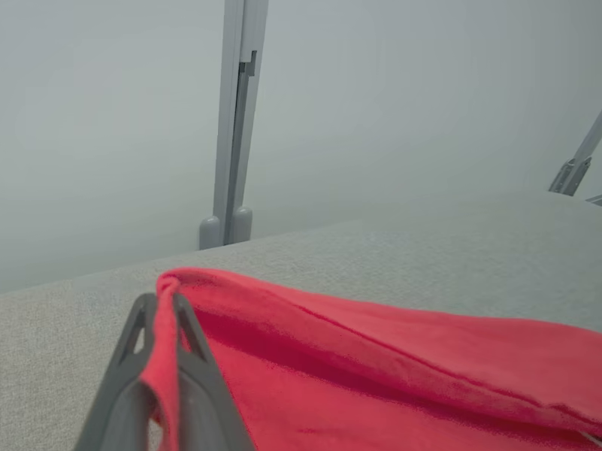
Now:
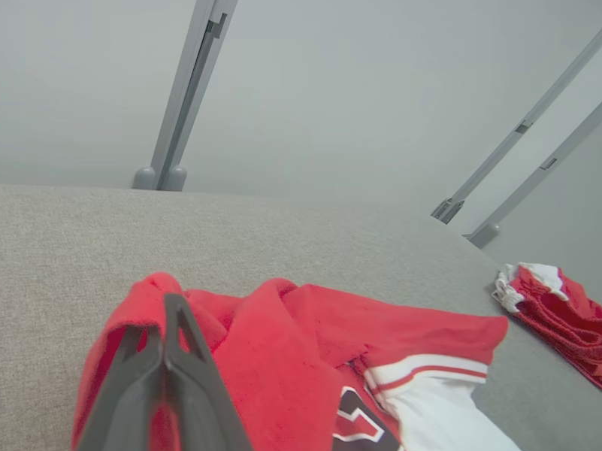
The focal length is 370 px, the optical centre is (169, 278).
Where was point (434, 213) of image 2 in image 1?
[554, 185]
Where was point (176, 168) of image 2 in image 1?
[239, 210]
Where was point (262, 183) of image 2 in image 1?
[337, 201]
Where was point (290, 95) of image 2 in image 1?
[345, 105]
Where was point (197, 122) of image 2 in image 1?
[251, 160]
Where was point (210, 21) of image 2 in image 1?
[241, 62]
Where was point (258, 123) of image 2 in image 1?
[317, 143]
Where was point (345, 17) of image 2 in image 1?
[386, 10]
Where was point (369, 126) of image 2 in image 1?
[446, 109]
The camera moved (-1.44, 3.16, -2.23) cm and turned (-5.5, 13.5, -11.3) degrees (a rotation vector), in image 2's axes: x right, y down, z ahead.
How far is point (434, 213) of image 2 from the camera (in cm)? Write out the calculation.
Match in image 1: (554, 185)
Lens distortion: too large to triangulate
Estimated depth ≈ 116.1 cm
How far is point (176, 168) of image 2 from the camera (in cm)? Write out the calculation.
Match in image 1: (239, 210)
Lens distortion: small
With the camera's turn undone = (239, 210) rotated by (5.5, -13.5, 11.3) degrees = (167, 181)
Parallax in y = 181 - 168 = 13 px
Pixels from centre = 181 - 278 = -97 px
Depth = (focal length × move down - pixels from centre × move ahead) / parallax = (370 × 3.16 - (-97) × (-2.23)) / 13 = (1169.2 - 216.31) / 13 = 952.89 / 13 = 73.3 cm
